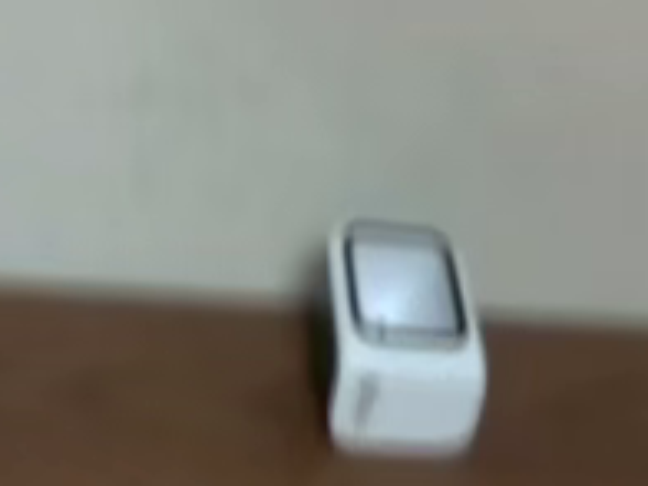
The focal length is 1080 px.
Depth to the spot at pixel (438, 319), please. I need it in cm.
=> 64.4
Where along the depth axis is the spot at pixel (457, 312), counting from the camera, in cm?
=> 65.2
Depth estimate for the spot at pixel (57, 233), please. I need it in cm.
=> 68.6
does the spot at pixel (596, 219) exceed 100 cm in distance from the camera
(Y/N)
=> N
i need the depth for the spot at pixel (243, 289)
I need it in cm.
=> 73.7
